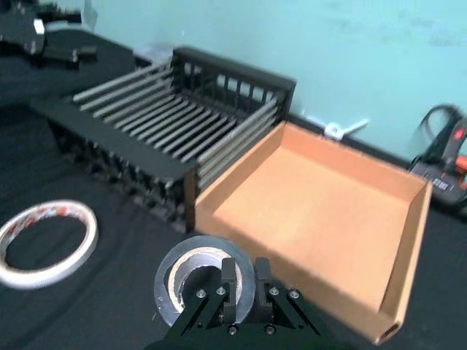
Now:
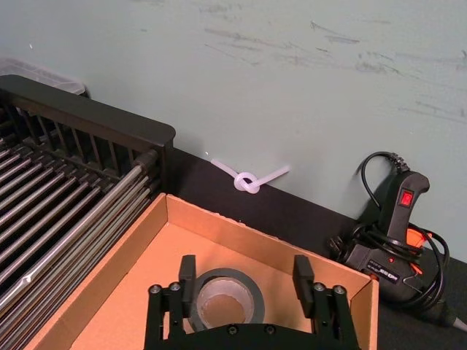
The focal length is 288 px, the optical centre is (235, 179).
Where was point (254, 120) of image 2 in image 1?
[347, 83]
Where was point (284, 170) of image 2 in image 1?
[363, 122]
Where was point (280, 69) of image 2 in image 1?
[373, 45]
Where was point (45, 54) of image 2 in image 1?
[194, 37]
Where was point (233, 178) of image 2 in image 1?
[322, 129]
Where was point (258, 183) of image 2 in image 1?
[342, 132]
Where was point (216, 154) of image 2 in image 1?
[311, 112]
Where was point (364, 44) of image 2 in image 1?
[437, 25]
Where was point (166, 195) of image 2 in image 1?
[285, 123]
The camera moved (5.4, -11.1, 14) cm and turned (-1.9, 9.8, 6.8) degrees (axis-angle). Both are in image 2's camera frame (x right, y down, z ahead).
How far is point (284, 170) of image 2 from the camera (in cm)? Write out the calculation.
In image 1: (363, 122)
Lens distortion: small
Without the rotation = (363, 122) rotated by (1.9, -9.8, -6.8) degrees = (301, 104)
Disparity in y = 104 - 170 = -66 px
Pixels from centre = 104 - 179 = -75 px
Depth = (focal length · move down - pixels from centre · move ahead) / disparity = (288 · (-11.1) - (-75) · 14) / (-66) = (-3196.8 - (-1050)) / (-66) = -2146.8 / (-66) = 32.5 cm
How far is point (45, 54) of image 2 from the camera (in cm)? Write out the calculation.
In image 1: (194, 37)
Lens distortion: small
Without the rotation = (194, 37) rotated by (1.9, -9.8, -6.8) degrees = (122, 27)
Disparity in x = 122 - 45 = 77 px
Pixels from centre = 122 - 235 = -113 px
Depth = (focal length · move right - pixels from centre · move ahead) / disparity = (288 · 5.4 - (-113) · 14) / 77 = (1555.2 - (-1582)) / 77 = 3137.2 / 77 = 40.7 cm
